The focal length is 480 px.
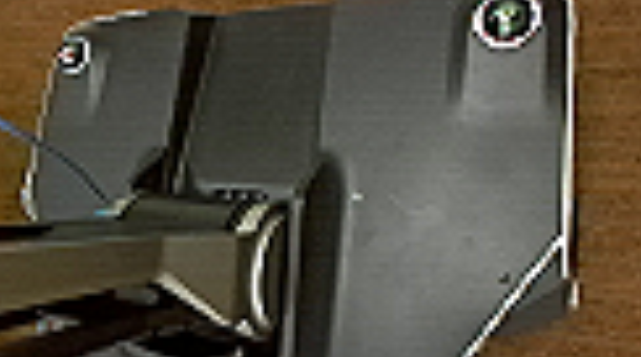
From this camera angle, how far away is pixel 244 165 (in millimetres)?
547

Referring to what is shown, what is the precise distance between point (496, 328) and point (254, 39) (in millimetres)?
423

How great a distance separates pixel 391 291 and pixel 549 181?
0.542ft

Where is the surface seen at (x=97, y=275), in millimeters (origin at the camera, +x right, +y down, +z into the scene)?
(-136, 60, 289)

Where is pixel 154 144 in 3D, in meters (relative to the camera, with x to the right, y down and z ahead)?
(-0.198, -0.041, 0.564)

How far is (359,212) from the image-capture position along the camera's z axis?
45.2 centimetres

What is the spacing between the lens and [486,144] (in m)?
0.43

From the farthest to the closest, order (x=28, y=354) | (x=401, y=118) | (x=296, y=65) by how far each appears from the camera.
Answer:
(x=296, y=65) → (x=401, y=118) → (x=28, y=354)

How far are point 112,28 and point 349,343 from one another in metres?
0.50

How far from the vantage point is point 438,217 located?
429 millimetres

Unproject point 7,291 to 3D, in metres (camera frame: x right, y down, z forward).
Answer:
(-0.158, 0.057, 0.238)

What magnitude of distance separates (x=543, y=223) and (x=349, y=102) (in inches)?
8.24

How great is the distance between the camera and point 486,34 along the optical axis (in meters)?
0.43

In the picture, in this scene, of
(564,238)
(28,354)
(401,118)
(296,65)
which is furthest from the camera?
(296,65)

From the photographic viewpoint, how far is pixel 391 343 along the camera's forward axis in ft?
1.38

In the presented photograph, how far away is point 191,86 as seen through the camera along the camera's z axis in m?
0.59

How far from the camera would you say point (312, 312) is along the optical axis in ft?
1.45

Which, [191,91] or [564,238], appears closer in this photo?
[564,238]

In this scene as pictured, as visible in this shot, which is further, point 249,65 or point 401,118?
point 249,65

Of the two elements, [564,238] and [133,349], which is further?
[133,349]

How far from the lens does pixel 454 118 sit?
1.441ft

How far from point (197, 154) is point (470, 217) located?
1.078 ft

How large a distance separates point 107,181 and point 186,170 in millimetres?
101
